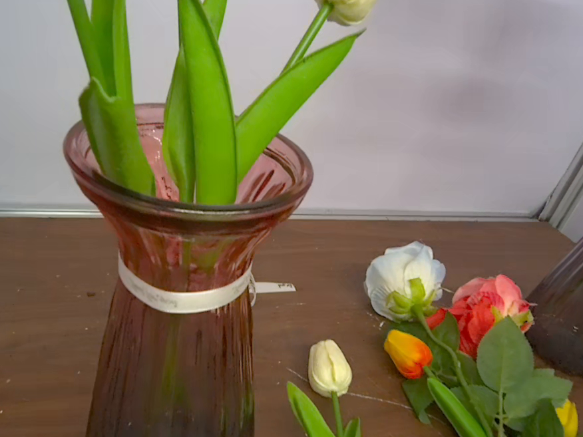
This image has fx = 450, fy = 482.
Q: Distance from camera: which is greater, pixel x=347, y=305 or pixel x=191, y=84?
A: Pixel x=347, y=305 is the farther one.
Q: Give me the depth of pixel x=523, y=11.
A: Around 0.591 m.
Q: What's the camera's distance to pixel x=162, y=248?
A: Its depth is about 0.166 m.
